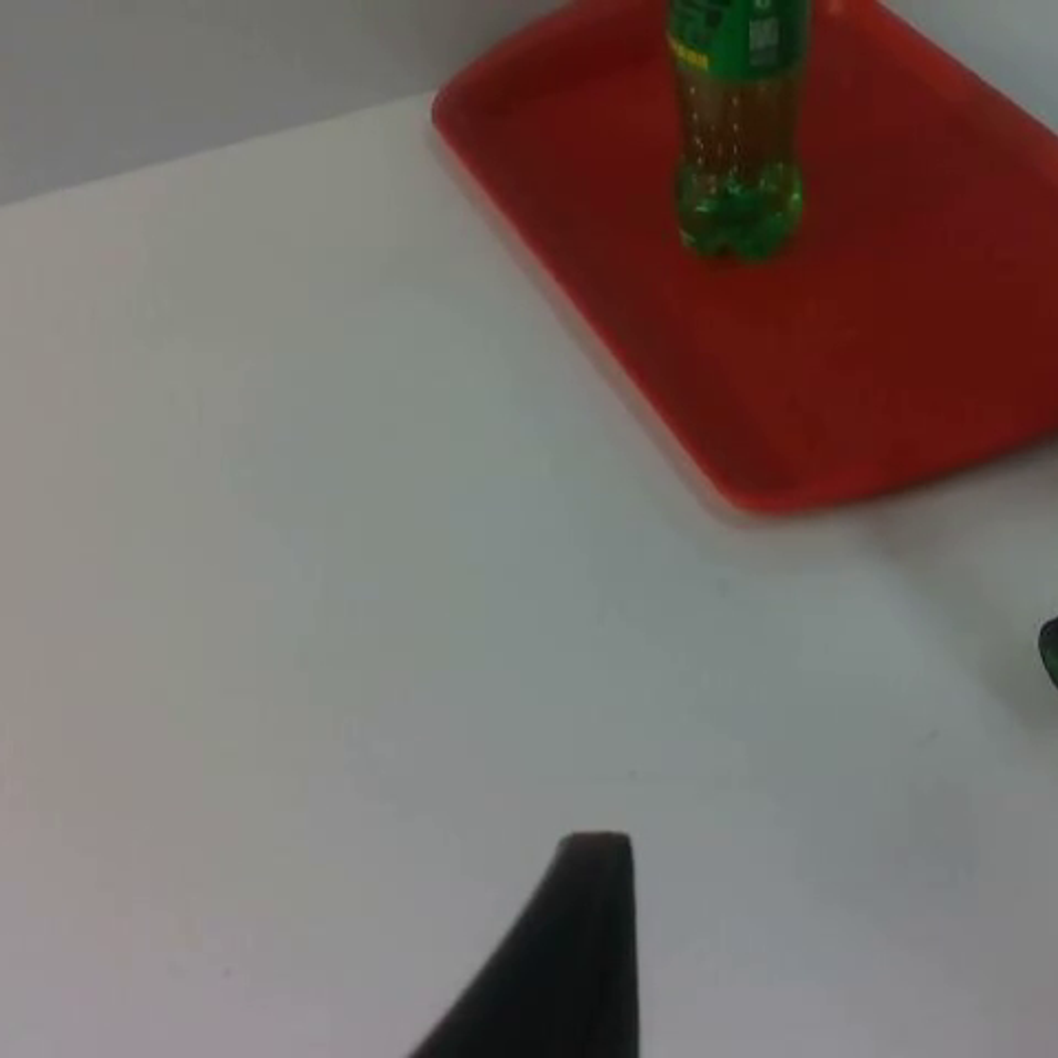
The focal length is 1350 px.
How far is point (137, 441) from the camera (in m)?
0.57
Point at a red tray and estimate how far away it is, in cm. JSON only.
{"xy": [977, 292], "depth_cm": 61.0}
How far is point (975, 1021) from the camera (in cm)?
40.2
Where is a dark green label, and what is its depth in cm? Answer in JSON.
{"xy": [721, 38], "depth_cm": 53.9}
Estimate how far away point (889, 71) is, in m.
0.73
